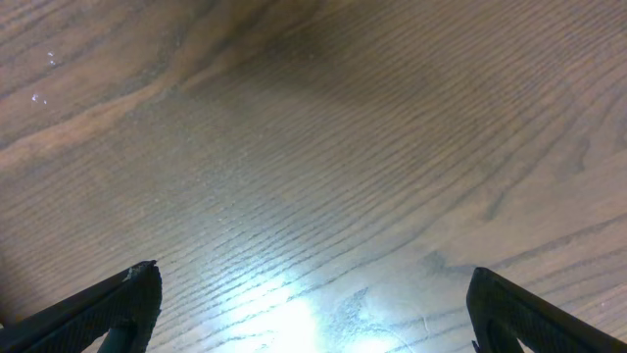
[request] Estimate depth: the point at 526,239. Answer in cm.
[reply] 24 centimetres
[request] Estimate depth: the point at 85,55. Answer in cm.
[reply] 20 centimetres
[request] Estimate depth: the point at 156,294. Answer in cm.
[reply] 10 centimetres
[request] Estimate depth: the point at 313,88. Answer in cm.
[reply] 21 centimetres
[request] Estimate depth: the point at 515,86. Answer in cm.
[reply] 22 centimetres
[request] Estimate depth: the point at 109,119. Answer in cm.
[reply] 21 centimetres
